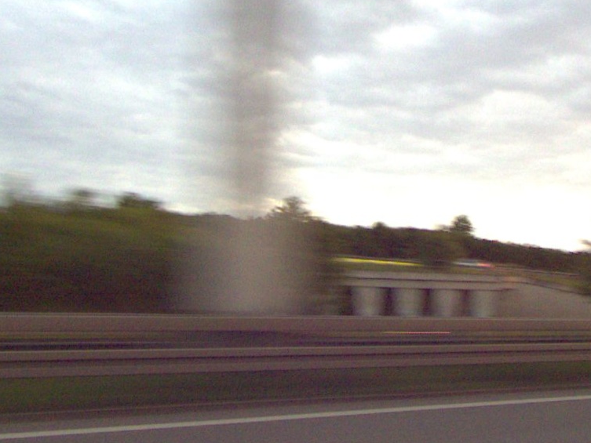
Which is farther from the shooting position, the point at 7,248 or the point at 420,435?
the point at 7,248

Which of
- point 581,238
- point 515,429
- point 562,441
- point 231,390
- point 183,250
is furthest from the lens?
point 581,238

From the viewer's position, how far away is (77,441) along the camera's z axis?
7866 millimetres

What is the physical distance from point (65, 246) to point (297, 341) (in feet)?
97.9

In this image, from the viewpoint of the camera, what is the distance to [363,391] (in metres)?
11.3

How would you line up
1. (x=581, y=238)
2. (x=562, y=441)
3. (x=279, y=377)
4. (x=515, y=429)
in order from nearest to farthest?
(x=562, y=441)
(x=515, y=429)
(x=279, y=377)
(x=581, y=238)

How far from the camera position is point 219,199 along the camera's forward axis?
12383 millimetres

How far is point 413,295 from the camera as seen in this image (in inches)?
2456

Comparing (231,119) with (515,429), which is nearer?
(515,429)

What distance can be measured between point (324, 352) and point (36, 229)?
99.8 ft

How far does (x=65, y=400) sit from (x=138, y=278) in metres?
30.7

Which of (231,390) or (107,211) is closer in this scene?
(231,390)

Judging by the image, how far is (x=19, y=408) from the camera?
29.9ft

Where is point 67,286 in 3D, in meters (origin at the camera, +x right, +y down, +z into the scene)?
(-10.95, 3.06, 37.99)

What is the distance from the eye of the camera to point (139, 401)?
9.75m

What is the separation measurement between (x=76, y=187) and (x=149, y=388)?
42661mm

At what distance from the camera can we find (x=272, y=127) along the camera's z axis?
41.8ft

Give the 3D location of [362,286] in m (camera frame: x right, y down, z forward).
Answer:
(5.45, 4.99, 61.30)

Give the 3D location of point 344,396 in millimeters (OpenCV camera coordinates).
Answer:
(716, 2420, 10961)

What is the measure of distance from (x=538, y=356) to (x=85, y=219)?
3369 centimetres

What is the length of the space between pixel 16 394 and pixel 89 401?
0.96 m

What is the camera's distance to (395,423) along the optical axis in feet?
30.0

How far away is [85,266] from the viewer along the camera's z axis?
38.7 m
